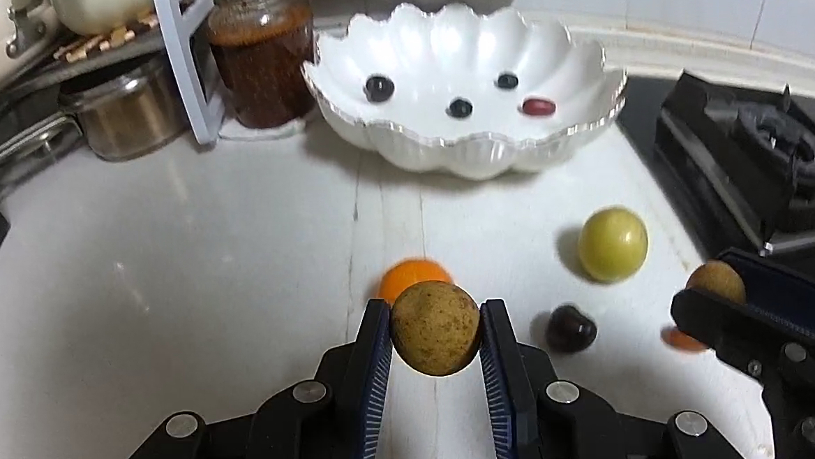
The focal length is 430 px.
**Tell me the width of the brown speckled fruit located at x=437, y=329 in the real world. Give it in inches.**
0.9 inches

